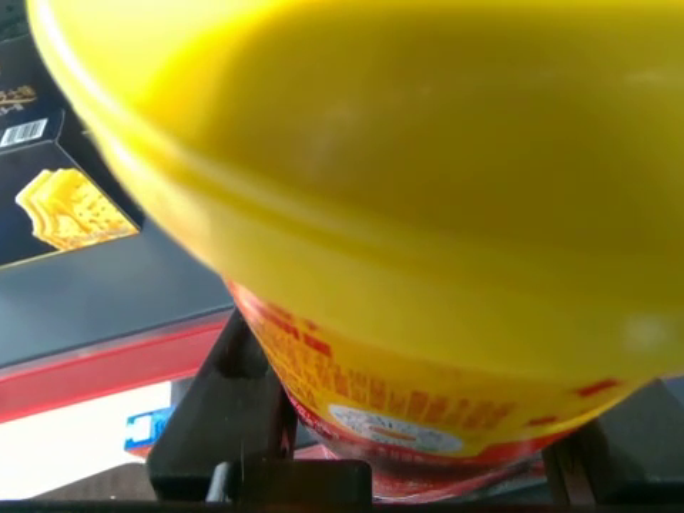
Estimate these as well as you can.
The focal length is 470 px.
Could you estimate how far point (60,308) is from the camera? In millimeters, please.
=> about 358 millimetres
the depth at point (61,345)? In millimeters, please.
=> about 340 millimetres
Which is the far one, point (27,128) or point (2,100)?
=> point (2,100)
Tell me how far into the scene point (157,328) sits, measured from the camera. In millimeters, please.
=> about 337 millimetres
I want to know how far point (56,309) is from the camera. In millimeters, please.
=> about 358 millimetres
